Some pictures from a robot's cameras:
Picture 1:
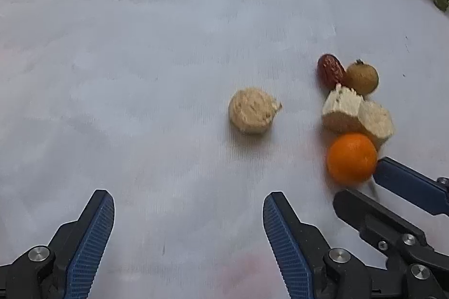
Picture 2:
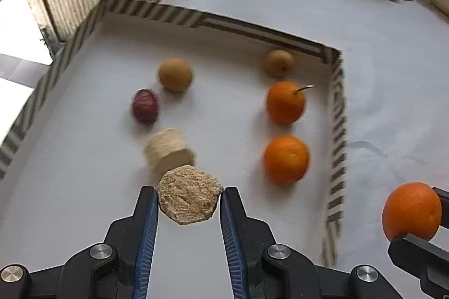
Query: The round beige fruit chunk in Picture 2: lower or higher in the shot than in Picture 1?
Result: lower
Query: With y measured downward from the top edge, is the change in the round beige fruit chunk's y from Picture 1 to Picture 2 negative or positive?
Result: positive
